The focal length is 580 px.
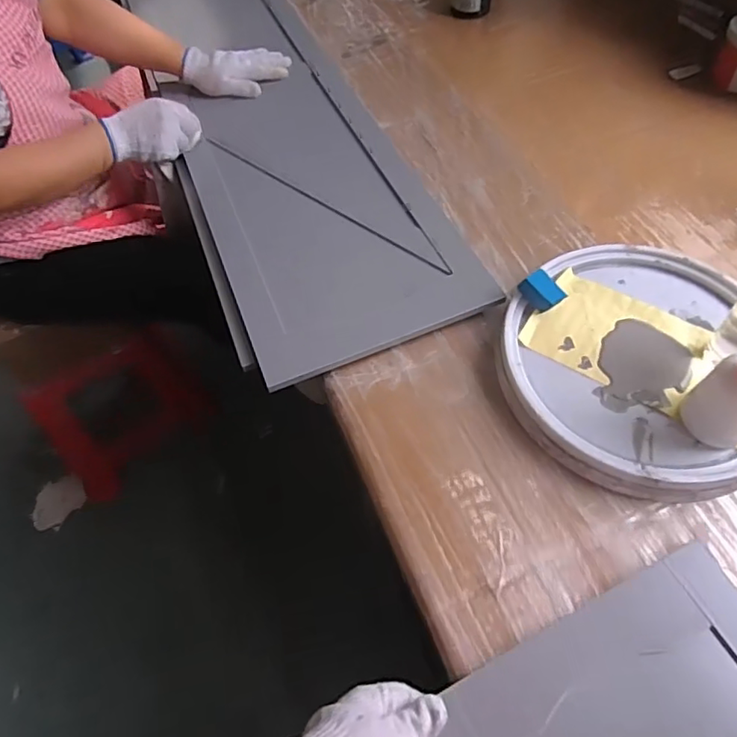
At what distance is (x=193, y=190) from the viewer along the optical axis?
0.85 meters

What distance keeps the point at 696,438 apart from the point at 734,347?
10.7cm

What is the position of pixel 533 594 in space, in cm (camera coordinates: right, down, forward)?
(14.7, 20.0, 54.5)

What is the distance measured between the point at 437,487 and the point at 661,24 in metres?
1.09

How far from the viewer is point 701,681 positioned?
1.639 feet

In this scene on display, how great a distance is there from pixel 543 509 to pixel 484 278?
277mm

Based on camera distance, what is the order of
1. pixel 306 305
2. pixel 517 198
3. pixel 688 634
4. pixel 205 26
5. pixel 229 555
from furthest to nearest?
pixel 229 555, pixel 205 26, pixel 517 198, pixel 306 305, pixel 688 634

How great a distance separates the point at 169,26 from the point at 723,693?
1.29m

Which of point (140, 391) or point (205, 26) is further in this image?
point (140, 391)

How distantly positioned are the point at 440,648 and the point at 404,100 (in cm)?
83.1

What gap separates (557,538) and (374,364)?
26.3cm

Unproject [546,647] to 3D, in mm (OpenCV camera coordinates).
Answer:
(151, 236, 523)

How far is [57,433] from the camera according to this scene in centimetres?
132.3

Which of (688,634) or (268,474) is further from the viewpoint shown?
(268,474)

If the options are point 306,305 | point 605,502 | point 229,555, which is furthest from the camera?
point 229,555

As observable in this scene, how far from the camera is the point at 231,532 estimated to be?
151.0cm

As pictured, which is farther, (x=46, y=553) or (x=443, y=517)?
(x=46, y=553)

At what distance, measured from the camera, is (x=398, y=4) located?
45.66 inches

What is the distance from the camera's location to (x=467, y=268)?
28.42 inches

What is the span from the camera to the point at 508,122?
0.94 m

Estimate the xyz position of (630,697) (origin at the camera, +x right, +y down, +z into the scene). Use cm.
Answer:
(21.1, 26.4, 50.1)

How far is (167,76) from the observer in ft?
3.28

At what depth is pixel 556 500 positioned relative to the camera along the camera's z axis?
0.60m
